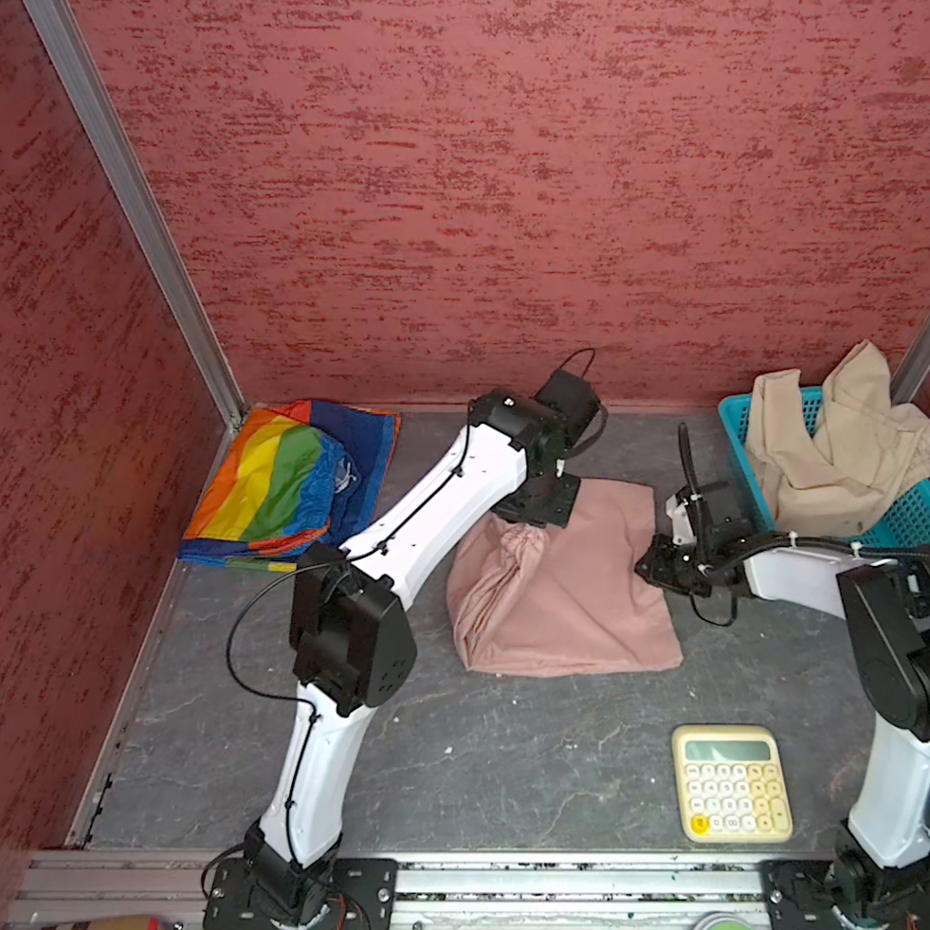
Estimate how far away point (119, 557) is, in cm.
93.6
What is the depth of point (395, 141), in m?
0.907
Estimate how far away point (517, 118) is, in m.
0.880
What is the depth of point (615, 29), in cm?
80.3
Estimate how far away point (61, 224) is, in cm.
82.5
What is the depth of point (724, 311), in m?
1.122
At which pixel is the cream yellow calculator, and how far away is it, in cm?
(730, 780), 81.6 cm
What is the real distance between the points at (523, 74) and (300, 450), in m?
0.633
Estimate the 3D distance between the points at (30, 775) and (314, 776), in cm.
41.3
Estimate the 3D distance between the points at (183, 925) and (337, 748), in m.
0.344
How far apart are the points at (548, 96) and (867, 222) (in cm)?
50.5
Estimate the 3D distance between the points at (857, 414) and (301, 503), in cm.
90.0
